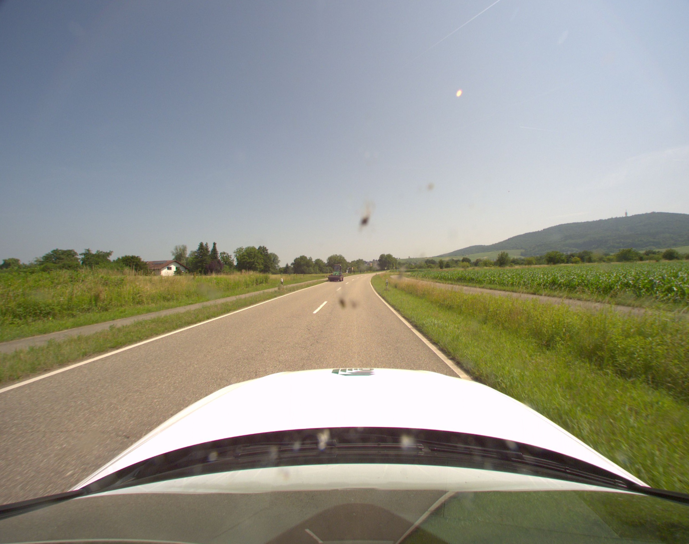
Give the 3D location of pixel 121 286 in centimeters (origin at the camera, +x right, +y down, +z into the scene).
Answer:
(-1143, 80, 1293)

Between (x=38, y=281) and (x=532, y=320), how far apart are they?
16.8m

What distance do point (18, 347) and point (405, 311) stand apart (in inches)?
408

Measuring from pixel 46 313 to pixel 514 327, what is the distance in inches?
589

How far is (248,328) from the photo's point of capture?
7.17m

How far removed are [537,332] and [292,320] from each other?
6.49 m

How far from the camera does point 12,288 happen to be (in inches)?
348

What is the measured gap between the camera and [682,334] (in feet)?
12.0

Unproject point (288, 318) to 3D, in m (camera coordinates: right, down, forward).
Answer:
(-2.06, 1.60, 8.68)

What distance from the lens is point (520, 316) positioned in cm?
607

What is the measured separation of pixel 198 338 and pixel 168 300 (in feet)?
36.9

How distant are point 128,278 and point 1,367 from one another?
11.2 metres

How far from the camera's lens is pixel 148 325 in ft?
23.3

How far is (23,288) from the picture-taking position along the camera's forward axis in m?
9.20

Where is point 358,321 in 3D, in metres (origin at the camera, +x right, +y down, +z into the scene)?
(0.29, 1.60, 8.14)

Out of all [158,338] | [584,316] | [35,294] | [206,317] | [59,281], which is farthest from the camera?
[59,281]

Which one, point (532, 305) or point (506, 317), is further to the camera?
point (506, 317)

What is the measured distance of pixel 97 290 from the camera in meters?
11.1

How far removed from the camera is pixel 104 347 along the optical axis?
4.99m

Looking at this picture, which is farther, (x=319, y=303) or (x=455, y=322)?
(x=319, y=303)

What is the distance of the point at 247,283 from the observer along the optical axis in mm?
25909

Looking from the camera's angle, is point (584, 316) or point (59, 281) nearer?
point (584, 316)

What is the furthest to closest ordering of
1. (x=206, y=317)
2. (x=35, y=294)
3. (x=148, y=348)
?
(x=35, y=294) → (x=206, y=317) → (x=148, y=348)
